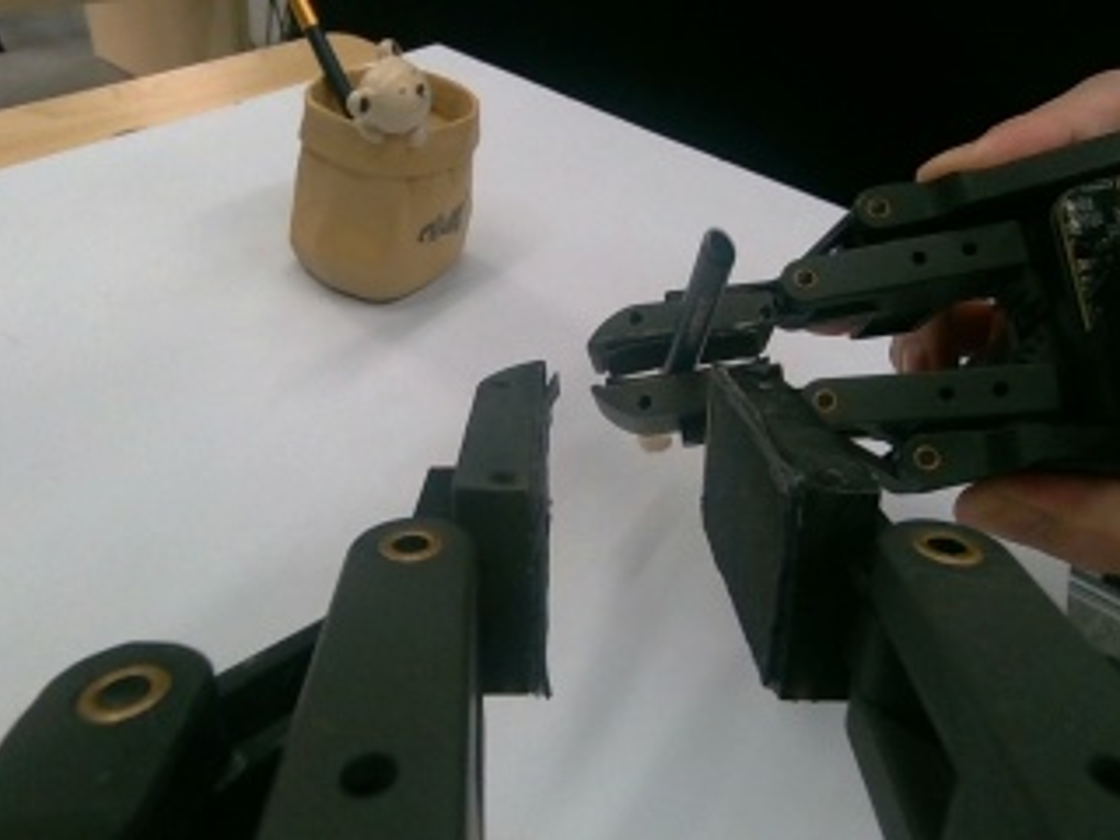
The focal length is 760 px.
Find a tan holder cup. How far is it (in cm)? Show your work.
Location: (379, 215)
Edge pixels: (299, 177), (469, 194)
Apparent size = √((469 - 299)² + (194 - 177)²) = 171 px
Physical size ≈ 7.2 cm
Distance = focal length × physical size / apparent size = 760 × 7.2 / 171 = 32.0 cm
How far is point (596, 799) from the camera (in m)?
0.201
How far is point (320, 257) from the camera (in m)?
0.328
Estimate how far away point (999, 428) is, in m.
0.147
